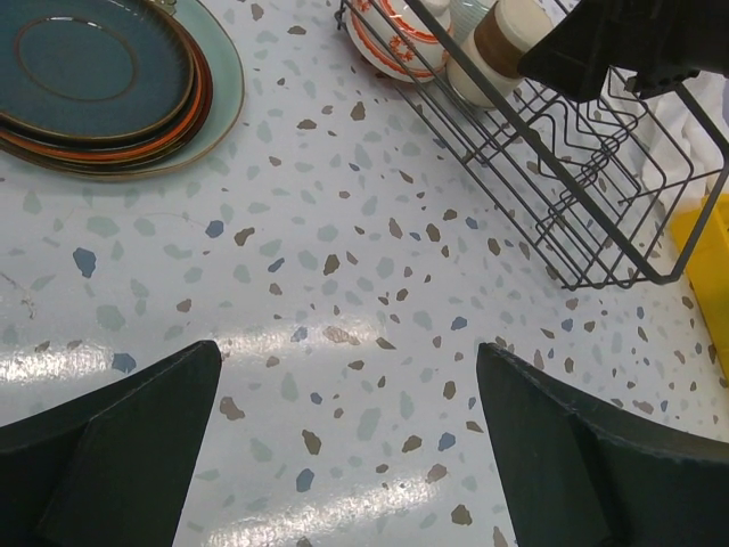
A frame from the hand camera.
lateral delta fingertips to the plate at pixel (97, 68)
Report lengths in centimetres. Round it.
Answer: 18 centimeters to the left.
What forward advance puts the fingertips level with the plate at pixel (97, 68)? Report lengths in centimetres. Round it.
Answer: 22 centimeters.
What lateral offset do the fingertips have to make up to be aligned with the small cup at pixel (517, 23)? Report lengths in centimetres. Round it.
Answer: 14 centimeters to the right.
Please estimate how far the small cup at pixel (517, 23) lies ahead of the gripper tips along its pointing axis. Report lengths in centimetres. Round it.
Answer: 35 centimeters.
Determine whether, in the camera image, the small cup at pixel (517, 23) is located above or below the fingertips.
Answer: Above.
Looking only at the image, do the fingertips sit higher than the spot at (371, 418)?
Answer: Yes.
